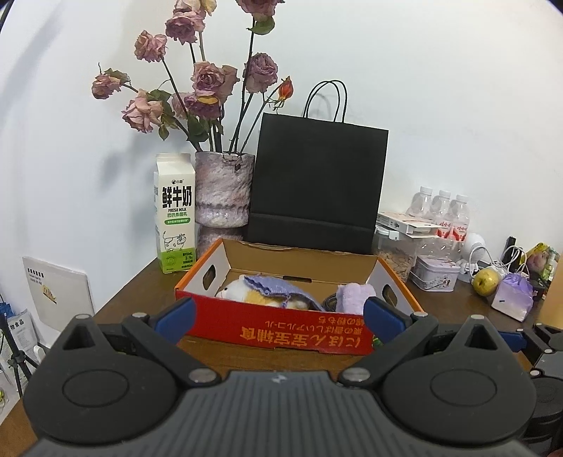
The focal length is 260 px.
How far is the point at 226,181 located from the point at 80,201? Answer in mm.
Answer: 532
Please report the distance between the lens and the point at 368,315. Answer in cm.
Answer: 12.9
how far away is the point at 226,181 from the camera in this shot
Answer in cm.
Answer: 48.7
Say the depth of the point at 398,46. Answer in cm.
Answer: 49.9
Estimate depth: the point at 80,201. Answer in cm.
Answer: 63.0
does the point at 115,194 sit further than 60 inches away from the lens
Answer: no
